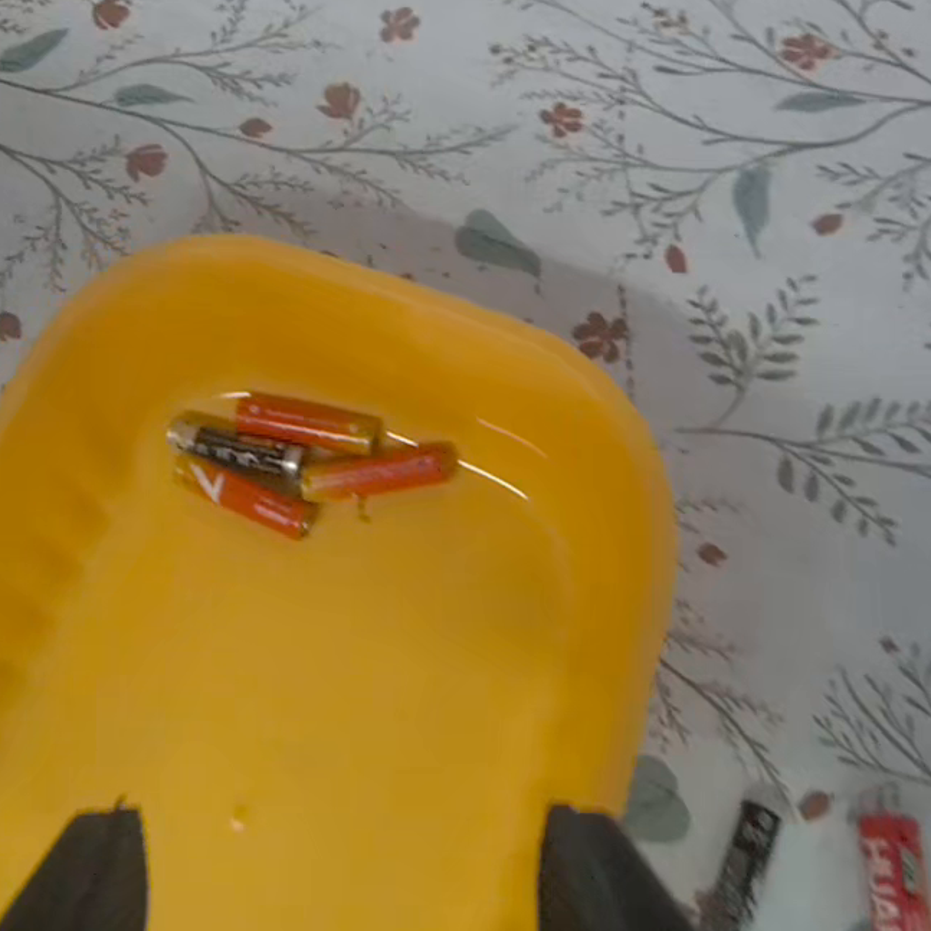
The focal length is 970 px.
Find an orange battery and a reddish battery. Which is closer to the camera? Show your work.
Orange battery: pixel (268, 416), depth: about 29.4 cm
Reddish battery: pixel (891, 841), depth: about 22.8 cm
Comparison: 22.8 < 29.4
Answer: reddish battery
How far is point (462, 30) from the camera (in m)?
0.370
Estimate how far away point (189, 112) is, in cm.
36.6
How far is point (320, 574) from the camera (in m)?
0.280
